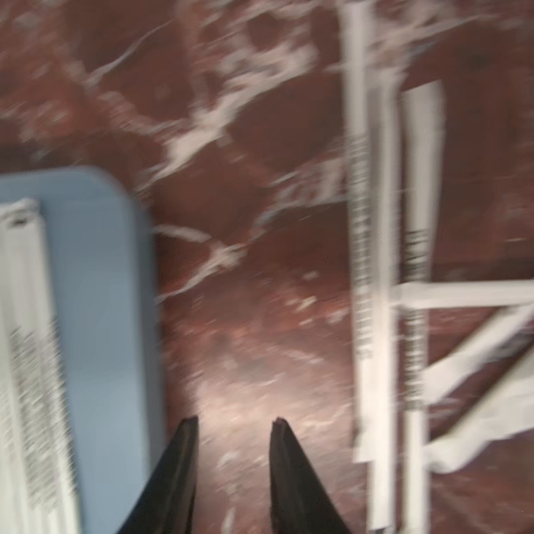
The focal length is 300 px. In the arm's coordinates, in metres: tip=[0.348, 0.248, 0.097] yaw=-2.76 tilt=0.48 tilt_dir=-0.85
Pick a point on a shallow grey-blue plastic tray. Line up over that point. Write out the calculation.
Shallow grey-blue plastic tray: pixel (100, 238)
Going straight down, the gripper lands at: (256, 352)
Gap right in the image ~ -0.102 m
Gap up in the image ~ 0.063 m
Image right, in the arm's axes = (cos(yaw), sin(yaw)) = (cos(-2.76), sin(-2.76)) = (-0.928, -0.372)
Image up, in the arm's axes = (-sin(yaw), cos(yaw)) = (0.372, -0.928)
Move = gap right * image right + gap up * image up = -0.102 * (-0.928, -0.372) + 0.063 * (0.372, -0.928) = (0.118, -0.021) m
Goal = tip + move = (0.348, 0.248) + (0.118, -0.021) = (0.466, 0.227) m
Distance to move = sqrt(0.118**2 + (-0.021)**2) = 0.120 m
Lined up before moving (within 0.02 m)? 0.120 >= 0.02, so no
